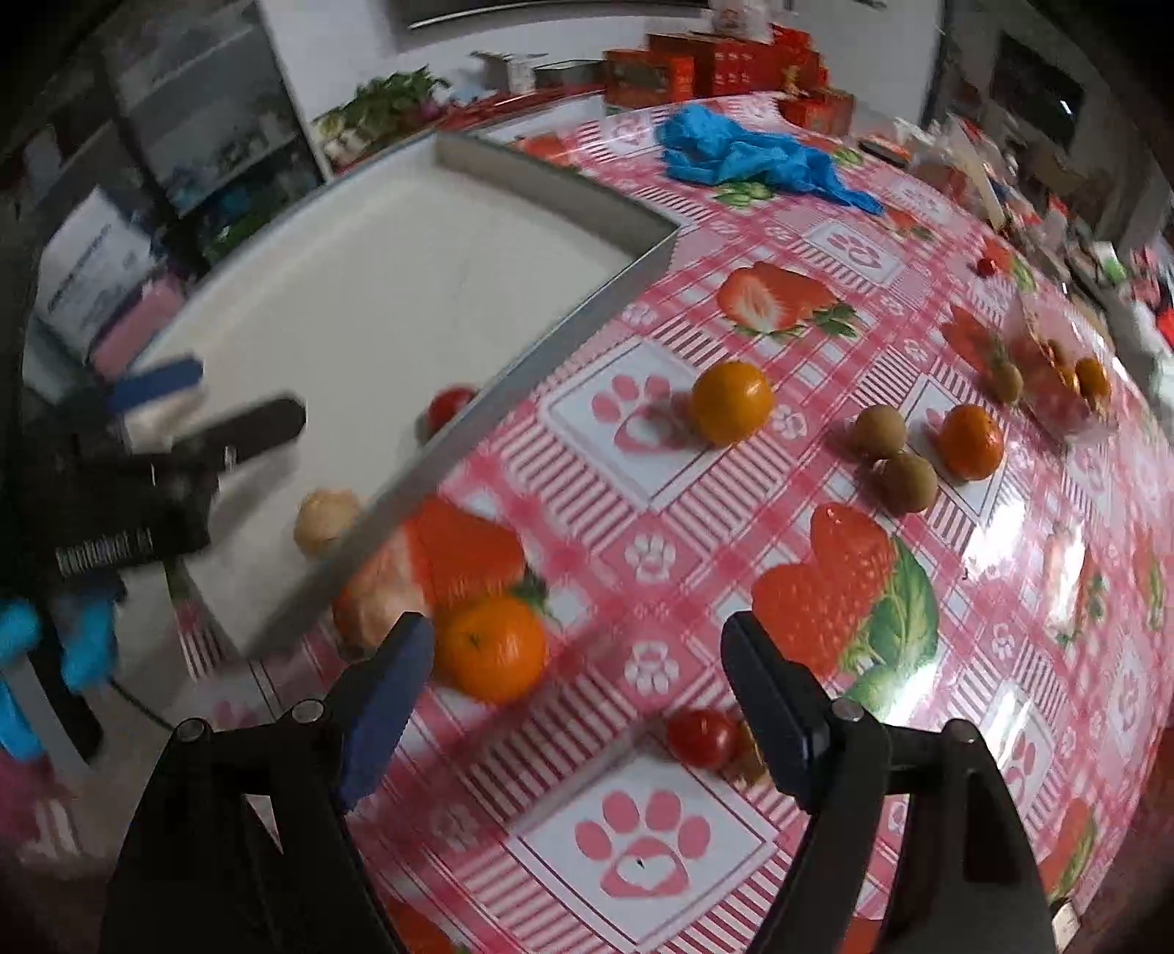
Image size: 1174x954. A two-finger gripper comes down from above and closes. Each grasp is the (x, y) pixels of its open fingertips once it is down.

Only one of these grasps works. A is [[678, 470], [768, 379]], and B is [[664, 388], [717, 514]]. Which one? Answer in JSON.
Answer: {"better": "A", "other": "slips"}

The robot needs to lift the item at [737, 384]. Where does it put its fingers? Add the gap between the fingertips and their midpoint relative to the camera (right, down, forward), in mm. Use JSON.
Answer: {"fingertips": [[639, 397], [809, 439]], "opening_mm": 78, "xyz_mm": [65, -36, 184]}

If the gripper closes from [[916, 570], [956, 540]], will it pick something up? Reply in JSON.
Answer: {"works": false, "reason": "misses"}

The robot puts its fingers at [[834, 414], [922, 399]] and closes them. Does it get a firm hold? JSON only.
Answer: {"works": false, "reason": "slips"}

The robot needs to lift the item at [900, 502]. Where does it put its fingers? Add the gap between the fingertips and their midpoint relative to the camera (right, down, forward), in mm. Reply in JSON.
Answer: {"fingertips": [[827, 471], [927, 443]], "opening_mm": 70, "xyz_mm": [141, -21, 173]}

